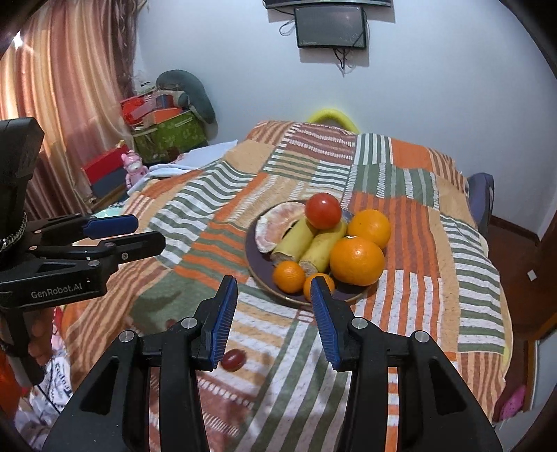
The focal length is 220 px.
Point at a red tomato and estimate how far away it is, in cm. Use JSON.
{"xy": [323, 212], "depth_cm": 26.2}
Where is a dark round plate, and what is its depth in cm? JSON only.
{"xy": [260, 264], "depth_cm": 27.3}
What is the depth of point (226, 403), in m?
0.15
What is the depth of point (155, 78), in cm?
135.5
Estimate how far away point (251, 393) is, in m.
0.16
